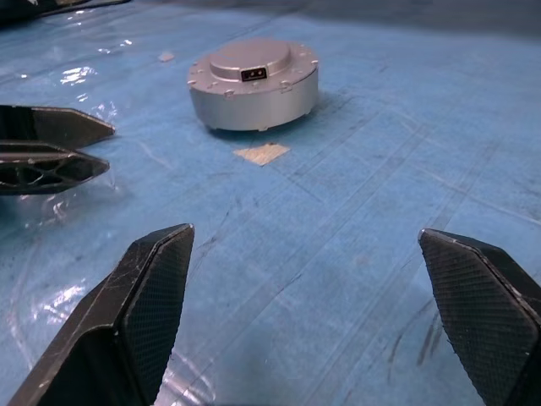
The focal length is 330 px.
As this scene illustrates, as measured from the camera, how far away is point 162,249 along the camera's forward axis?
7.9cm

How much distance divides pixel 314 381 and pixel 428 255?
0.06 m

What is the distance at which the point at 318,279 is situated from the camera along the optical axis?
0.461ft

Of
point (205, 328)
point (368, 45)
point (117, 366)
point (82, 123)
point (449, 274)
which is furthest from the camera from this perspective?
point (368, 45)

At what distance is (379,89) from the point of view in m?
0.26

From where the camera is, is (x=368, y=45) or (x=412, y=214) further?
(x=368, y=45)

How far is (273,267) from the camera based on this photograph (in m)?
0.15

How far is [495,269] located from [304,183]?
0.12 meters

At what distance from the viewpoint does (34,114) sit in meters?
0.22

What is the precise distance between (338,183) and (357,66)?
0.17 m

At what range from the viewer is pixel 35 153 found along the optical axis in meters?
0.16

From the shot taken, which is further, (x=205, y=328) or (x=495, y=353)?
(x=205, y=328)

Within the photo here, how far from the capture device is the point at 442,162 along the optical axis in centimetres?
18.4

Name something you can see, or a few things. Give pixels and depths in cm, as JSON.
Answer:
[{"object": "closed motor housing", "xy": [253, 83], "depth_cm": 21.4}]

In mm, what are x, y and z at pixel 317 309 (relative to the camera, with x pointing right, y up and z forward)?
(19, -40, 131)

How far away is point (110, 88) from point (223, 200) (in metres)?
0.23

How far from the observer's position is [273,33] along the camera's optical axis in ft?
1.35

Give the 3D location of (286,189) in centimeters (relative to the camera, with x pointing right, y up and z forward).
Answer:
(0.9, 0.8, 18.1)
